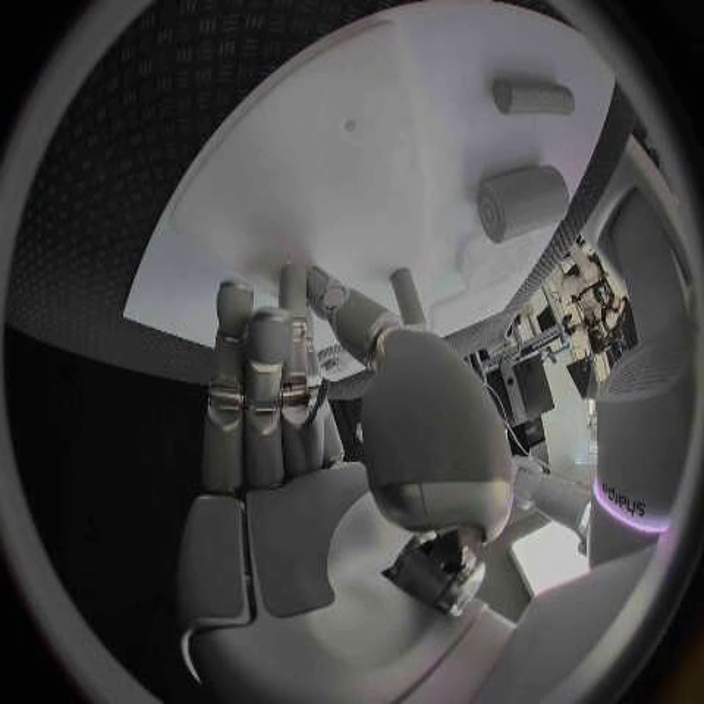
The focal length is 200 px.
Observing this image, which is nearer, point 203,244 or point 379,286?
point 203,244

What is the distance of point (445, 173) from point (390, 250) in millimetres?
51

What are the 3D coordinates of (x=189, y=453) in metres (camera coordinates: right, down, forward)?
(-0.243, 0.127, 0.232)

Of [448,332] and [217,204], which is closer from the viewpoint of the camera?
[217,204]

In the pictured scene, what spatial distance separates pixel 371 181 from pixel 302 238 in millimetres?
42

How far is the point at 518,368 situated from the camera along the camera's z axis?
982mm

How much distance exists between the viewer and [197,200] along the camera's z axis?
0.06m

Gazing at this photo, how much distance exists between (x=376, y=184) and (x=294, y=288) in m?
0.06

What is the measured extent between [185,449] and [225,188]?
0.31m

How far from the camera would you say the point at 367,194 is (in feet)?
0.28

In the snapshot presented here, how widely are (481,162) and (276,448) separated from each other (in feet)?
0.53

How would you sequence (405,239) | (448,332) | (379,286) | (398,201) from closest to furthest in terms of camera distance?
1. (398,201)
2. (405,239)
3. (379,286)
4. (448,332)

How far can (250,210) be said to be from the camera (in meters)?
0.07

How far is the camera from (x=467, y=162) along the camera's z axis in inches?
3.05

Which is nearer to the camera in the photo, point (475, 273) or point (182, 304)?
point (182, 304)

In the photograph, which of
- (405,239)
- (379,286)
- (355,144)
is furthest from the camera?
(379,286)

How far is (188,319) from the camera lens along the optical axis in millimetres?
135

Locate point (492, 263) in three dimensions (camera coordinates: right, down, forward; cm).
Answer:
(14.4, -7.0, 15.7)

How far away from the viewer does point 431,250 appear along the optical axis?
139 mm

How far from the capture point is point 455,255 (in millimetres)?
150

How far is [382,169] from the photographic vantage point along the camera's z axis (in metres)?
0.07

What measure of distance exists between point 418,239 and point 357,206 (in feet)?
0.17

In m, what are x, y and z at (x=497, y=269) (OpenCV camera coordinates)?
(0.152, -0.067, 0.158)
